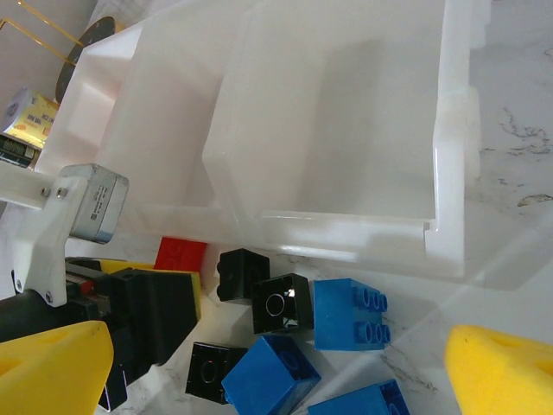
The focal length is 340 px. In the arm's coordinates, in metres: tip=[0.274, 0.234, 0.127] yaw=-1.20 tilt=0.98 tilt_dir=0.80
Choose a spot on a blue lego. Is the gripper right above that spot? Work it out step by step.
Blue lego: at (381, 398)
Spot straight below the gripper: (371, 350)
Gap right in the picture ≈ 0.000 m
Gap up in the picture ≈ -0.019 m
Picture right, in the arm's axes = (cos(yaw), sin(yaw)) = (cos(-1.20), sin(-1.20)) = (0.362, -0.932)
Picture up, in the arm's axes = (-sin(yaw), cos(yaw)) = (0.932, 0.362)
Move = gap right · picture right + gap up · picture up = 0.000 · (0.362, -0.932) + (-0.019) · (0.932, 0.362) = (-0.018, -0.007) m
Goal = tip + move = (0.274, 0.234) + (-0.018, -0.007) = (0.256, 0.227) m
Length of the move = √((-0.018)² + (-0.007)²) = 0.019 m
Lined up (within 0.02 m)? 0.019 < 0.02, so yes
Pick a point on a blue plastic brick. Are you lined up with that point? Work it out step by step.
Blue plastic brick: at (273, 376)
Spot straight below the gripper: (371, 350)
Gap right in the picture ≈ -0.056 m
Gap up in the picture ≈ -0.012 m
Picture right, in the arm's axes = (cos(yaw), sin(yaw)) = (cos(-1.20), sin(-1.20)) = (0.362, -0.932)
Picture up, in the arm's axes = (-sin(yaw), cos(yaw)) = (0.932, 0.362)
Move = gap right · picture right + gap up · picture up = -0.056 · (0.362, -0.932) + (-0.012) · (0.932, 0.362) = (-0.031, 0.048) m
Goal = tip + move = (0.274, 0.234) + (-0.031, 0.048) = (0.243, 0.282) m
Length of the move = √((-0.031)² + 0.048²) = 0.057 m
Lined up (within 0.02 m)? 0.057 ≥ 0.02, so no
